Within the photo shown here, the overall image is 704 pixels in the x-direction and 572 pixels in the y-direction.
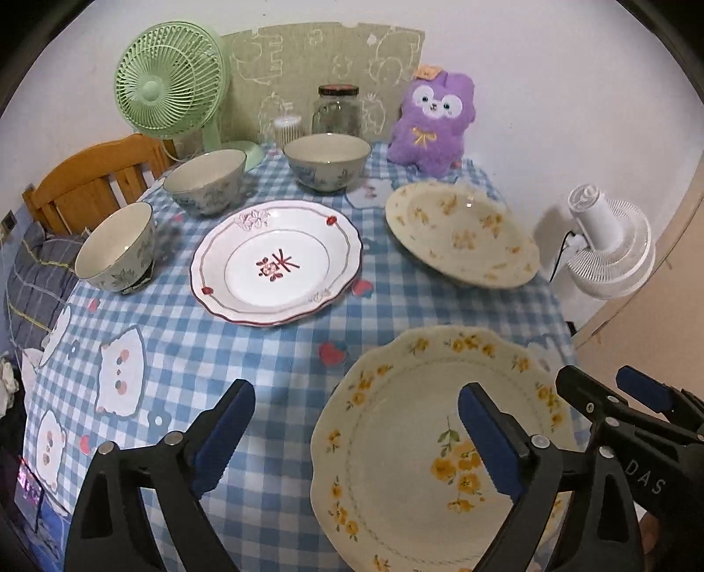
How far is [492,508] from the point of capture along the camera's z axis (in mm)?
147

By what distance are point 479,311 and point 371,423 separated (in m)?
0.164

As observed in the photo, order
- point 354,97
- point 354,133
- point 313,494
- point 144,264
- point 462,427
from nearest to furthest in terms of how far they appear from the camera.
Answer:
point 313,494, point 462,427, point 144,264, point 354,97, point 354,133

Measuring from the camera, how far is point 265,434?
0.604 ft

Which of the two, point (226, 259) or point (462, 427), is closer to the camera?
point (462, 427)

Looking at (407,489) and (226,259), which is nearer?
(407,489)

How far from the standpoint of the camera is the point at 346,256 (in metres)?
0.259

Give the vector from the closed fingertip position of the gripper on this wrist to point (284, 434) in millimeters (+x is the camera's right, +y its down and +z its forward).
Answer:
(-54, 63, 55)

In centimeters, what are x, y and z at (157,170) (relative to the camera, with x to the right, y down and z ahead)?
(-48.9, -34.1, 47.3)

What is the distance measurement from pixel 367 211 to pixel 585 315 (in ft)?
4.304

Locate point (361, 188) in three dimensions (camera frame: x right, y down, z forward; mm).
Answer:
(10, -183, 388)

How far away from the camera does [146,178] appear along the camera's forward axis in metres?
0.523

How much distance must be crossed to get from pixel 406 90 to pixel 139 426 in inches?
24.47

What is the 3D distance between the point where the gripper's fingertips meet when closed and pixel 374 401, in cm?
6.9

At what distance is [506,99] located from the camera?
37.4 centimetres

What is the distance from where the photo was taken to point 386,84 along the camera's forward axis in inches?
15.47

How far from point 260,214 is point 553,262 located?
667 millimetres

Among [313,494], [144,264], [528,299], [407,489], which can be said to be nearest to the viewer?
[313,494]

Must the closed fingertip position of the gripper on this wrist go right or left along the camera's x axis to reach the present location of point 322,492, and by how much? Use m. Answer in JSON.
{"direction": "left", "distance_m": 0.020}

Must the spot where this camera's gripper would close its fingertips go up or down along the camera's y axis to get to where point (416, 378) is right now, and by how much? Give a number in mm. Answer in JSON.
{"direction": "down", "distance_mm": 21}

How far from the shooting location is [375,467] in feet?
0.557

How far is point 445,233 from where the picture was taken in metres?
0.328

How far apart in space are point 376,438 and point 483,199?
0.351m

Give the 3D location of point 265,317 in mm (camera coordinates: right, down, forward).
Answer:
(-72, 8, 209)

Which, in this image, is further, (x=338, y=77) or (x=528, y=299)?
(x=338, y=77)

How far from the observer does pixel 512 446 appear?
6.6 cm

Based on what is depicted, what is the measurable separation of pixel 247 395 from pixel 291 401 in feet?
0.354
